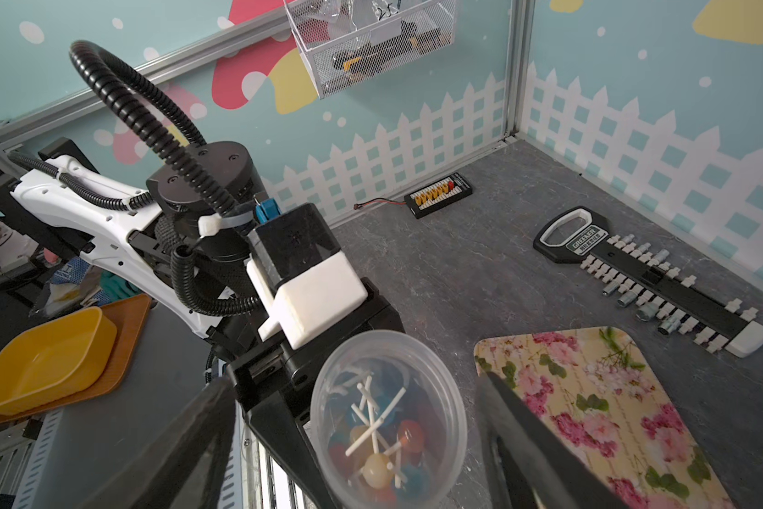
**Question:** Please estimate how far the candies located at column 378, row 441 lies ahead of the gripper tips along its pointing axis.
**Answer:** About 0.5 cm

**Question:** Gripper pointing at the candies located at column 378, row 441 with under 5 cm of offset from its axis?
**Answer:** Yes

